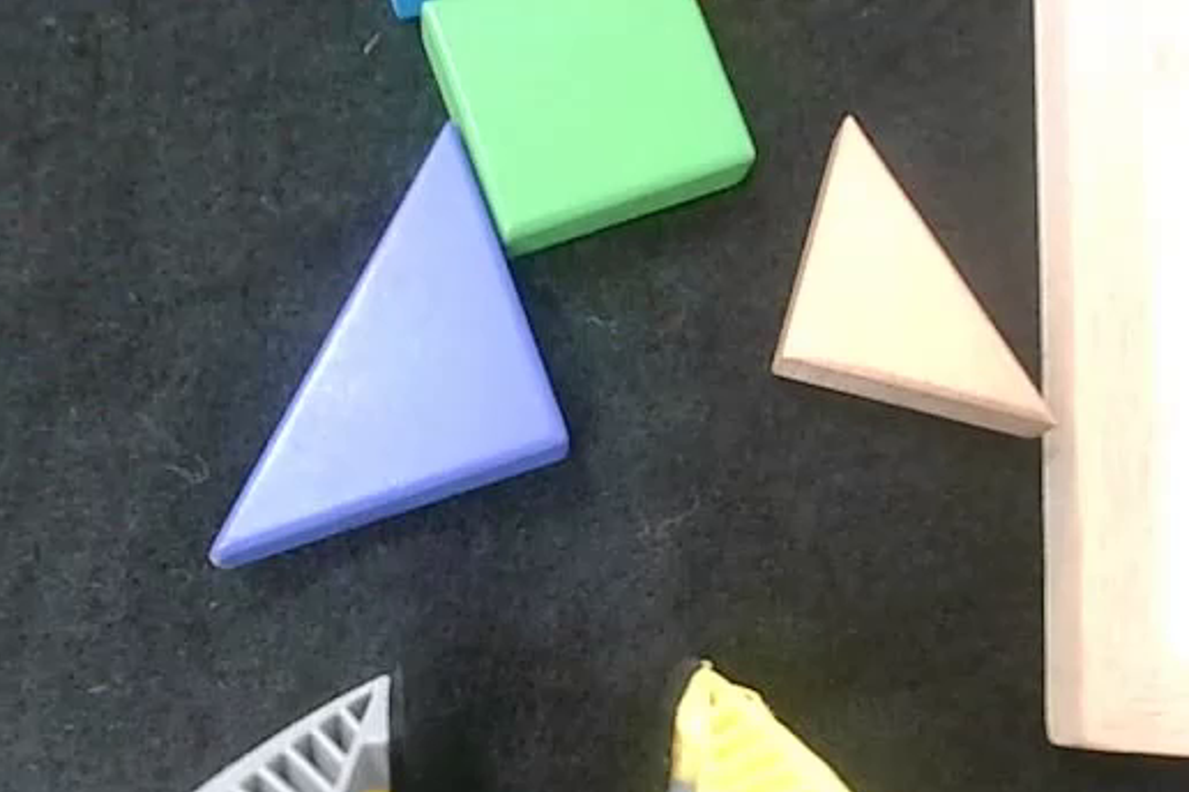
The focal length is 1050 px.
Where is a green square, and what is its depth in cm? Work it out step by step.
Position in the image: (588, 104)
Opposite edges: (461, 133), (715, 48)
Apparent span = sqrt((715 - 461)^2 + (133 - 48)^2) = 268 px
Actual span: about 3.5 cm
Distance = focal length * actual span / apparent span = 1050 * 3.5 / 268 = 13.7 cm
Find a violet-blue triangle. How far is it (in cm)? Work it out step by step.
Position in the image: (411, 364)
Opposite edges: (326, 341), (550, 464)
Apparent span = sqrt((550 - 326)^2 + (464 - 341)^2) = 256 px
Actual span: about 3.3 cm
Distance = focal length * actual span / apparent span = 1050 * 3.3 / 256 = 13.5 cm
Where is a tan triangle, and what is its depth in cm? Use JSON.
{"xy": [892, 295], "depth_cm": 13.4}
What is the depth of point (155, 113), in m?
0.15
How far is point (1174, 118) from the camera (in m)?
0.14
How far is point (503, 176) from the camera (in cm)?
13.8
